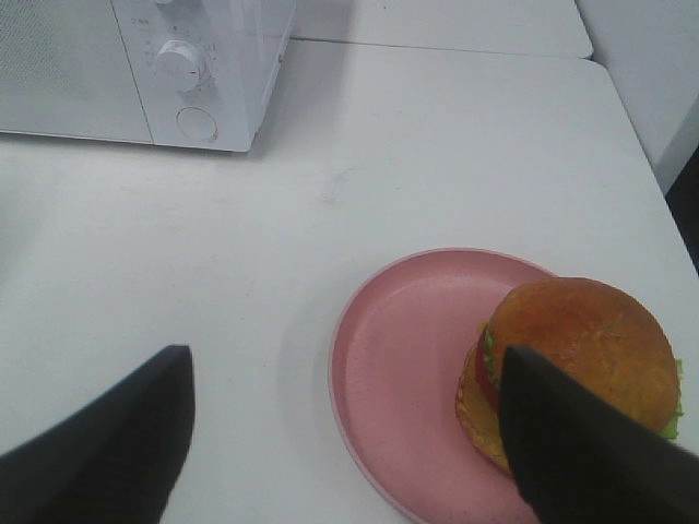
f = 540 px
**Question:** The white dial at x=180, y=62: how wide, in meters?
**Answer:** 0.040

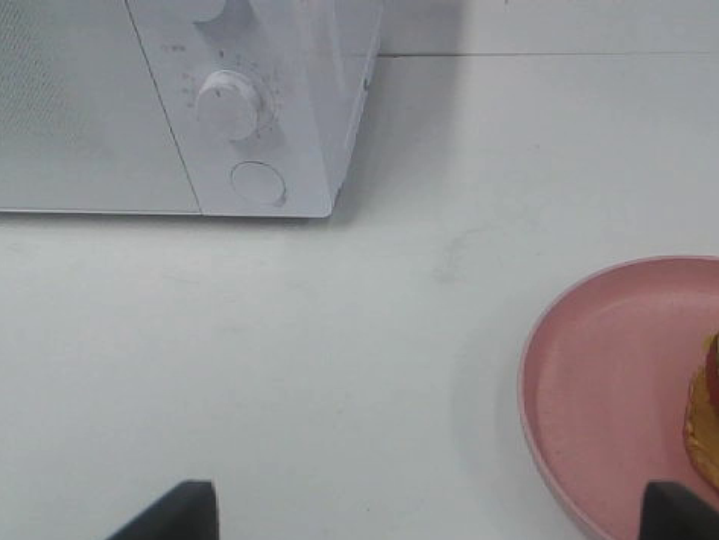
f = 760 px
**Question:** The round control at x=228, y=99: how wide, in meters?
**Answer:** 0.036

